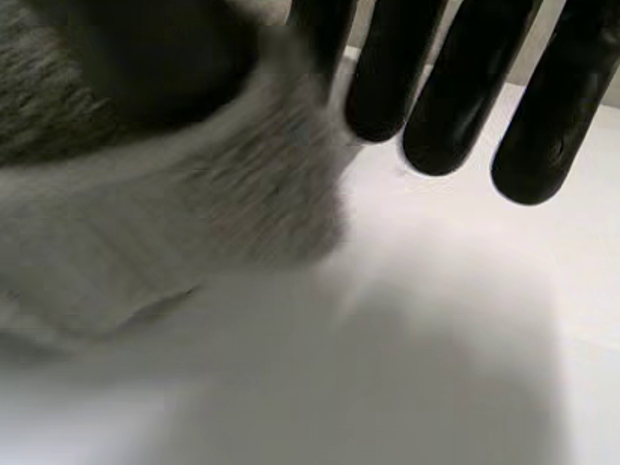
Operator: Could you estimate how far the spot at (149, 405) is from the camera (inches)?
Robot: Roughly 10.0 in.
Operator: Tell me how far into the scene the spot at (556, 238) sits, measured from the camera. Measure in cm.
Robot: Roughly 38.7 cm.
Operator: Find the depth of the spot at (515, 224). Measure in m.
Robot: Roughly 0.395 m.
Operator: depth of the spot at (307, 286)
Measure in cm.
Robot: Roughly 32.2 cm.
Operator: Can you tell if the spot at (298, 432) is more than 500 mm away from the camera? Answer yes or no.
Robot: No.
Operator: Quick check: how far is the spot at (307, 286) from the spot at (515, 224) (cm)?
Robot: Roughly 16.2 cm.
